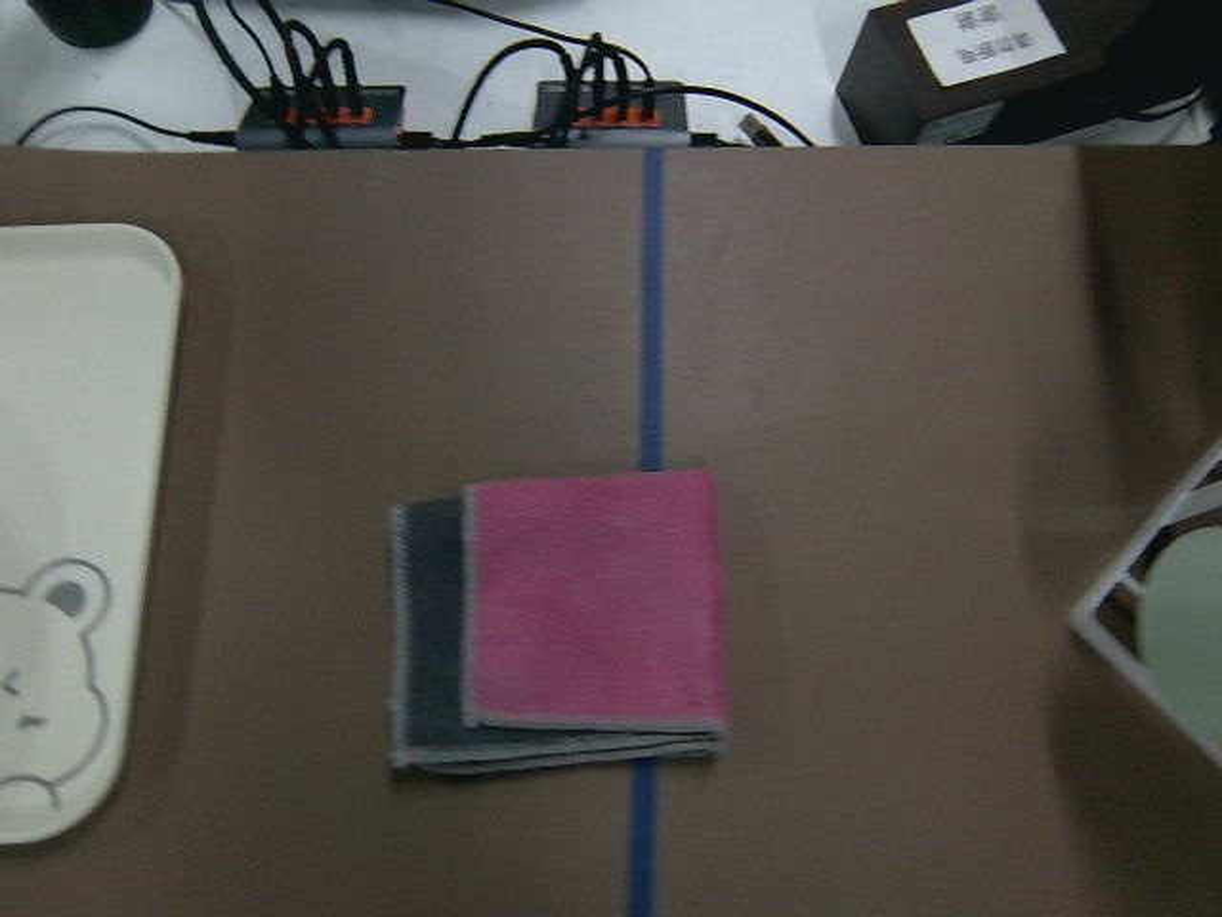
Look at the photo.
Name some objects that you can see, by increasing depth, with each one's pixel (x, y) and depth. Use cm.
- pink and gray cloth: [539, 621], 36.4 cm
- white plastic tray: [1098, 618], 39.3 cm
- white plastic tray: [88, 314], 40.2 cm
- black box: [384, 104], 52.0 cm
- black box: [888, 88], 52.7 cm
- black box: [673, 109], 53.0 cm

